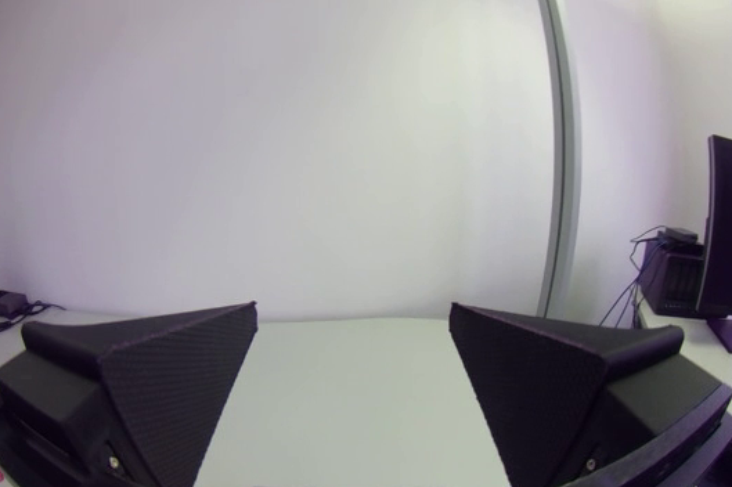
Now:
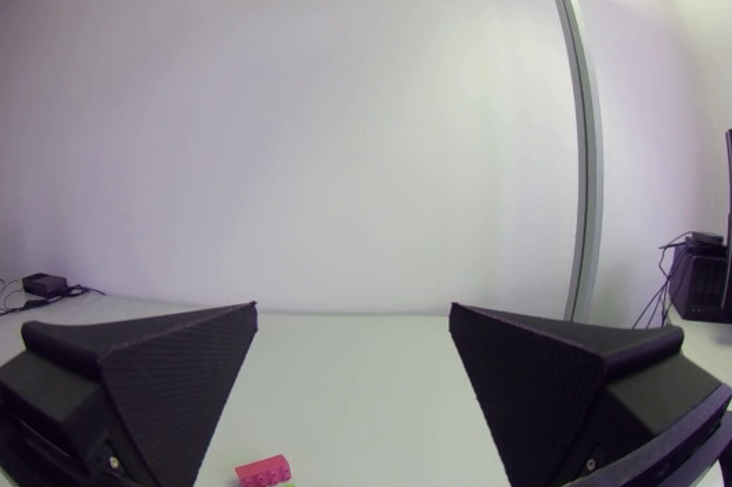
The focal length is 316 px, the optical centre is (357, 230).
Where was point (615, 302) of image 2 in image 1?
[584, 297]
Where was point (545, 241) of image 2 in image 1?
[516, 239]
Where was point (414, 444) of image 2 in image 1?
[394, 469]
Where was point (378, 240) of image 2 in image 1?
[343, 244]
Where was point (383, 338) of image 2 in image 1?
[354, 348]
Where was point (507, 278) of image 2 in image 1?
[477, 278]
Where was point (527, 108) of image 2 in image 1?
[501, 103]
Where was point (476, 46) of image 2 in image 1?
[449, 36]
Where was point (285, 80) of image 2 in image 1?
[242, 75]
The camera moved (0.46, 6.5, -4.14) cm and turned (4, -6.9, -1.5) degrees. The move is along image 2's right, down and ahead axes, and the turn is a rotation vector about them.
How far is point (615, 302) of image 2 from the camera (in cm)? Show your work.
In image 1: (584, 297)
Lens distortion: too large to triangulate
Estimated depth ≈ 86.5 cm
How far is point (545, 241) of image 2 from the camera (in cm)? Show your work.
In image 1: (516, 239)
Lens distortion: too large to triangulate
Estimated depth ≈ 82.8 cm
